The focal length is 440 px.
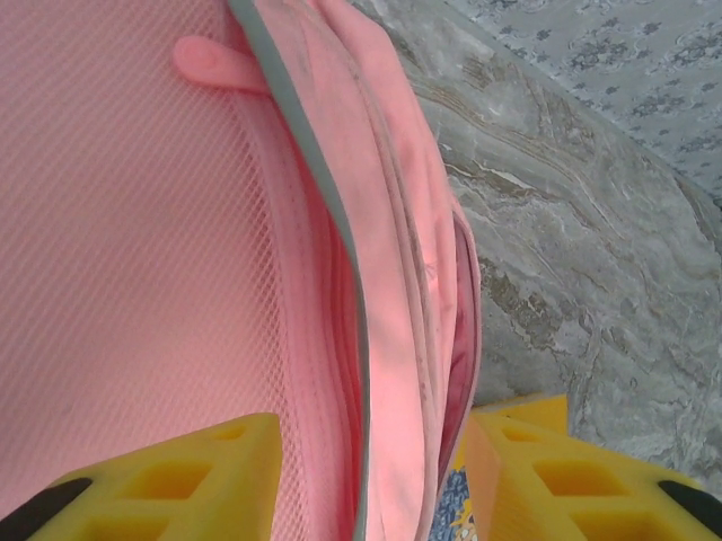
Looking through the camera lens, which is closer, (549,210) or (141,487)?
(141,487)

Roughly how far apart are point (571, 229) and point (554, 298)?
7.4 cm

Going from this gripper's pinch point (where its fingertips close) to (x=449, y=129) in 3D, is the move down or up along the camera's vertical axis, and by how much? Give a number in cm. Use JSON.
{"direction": "up", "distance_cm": 14.6}

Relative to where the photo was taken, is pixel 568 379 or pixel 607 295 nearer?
pixel 568 379

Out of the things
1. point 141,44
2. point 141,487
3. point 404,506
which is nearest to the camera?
point 141,487

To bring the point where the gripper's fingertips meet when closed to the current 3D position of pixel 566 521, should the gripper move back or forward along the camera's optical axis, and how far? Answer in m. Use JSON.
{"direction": "back", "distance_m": 0.038}

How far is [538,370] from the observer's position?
1.239ft

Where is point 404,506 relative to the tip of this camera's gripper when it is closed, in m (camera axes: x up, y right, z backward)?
(-0.048, 0.012, -0.061)

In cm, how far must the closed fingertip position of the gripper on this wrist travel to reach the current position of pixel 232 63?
10.8

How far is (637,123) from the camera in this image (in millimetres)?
507

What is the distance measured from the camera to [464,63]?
0.361m

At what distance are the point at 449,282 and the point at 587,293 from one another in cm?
26.9

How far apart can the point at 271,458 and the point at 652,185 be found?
1.913ft

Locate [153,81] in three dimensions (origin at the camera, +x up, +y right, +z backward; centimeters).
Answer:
(4.9, -5.5, -11.4)

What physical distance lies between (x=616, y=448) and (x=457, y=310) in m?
0.319

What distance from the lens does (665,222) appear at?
531 millimetres

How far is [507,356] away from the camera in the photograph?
0.358m

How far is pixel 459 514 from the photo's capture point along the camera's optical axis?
0.972 ft

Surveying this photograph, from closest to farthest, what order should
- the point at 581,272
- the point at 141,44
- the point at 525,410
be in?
the point at 141,44 < the point at 525,410 < the point at 581,272

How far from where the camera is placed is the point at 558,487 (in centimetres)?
7.2

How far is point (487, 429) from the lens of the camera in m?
0.080

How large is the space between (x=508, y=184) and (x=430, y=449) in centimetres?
27.4

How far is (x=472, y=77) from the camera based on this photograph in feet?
1.197

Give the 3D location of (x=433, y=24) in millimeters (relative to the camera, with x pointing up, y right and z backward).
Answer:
(195, 53, -346)

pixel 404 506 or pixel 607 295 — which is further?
pixel 607 295

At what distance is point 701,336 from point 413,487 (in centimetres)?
57.3

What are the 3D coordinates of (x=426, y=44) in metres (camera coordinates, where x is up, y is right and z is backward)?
(0.175, 0.047, -0.340)
